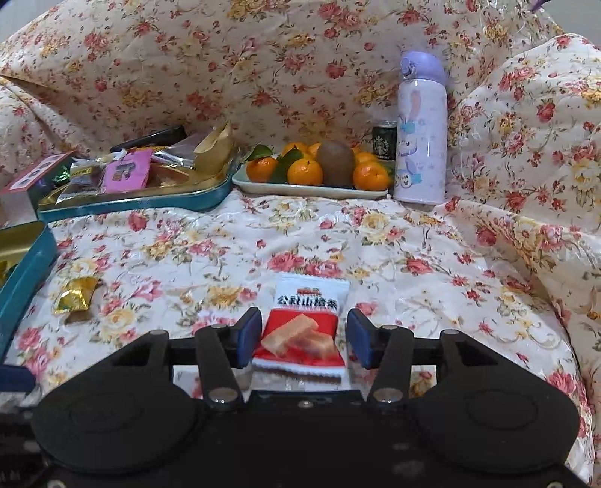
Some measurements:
The distance of the point at column 291, row 378 from the dark can at pixel column 384, row 142 is about 32.2 cm.
From the lens, the point at column 276, row 259 is about 22.2 cm away.
The camera depth at the point at column 100, row 353 is 13.3 cm.
The range from the camera to the point at column 291, row 378 is 12.3 cm.
The distance from the camera to the red packet at pixel column 301, row 334 is 12.8 cm.
From where the picture was taken, the dark can at pixel column 384, row 142 is about 34.8 cm away.
The point at column 295, row 100 appears at a camera distance of 36.8 cm.
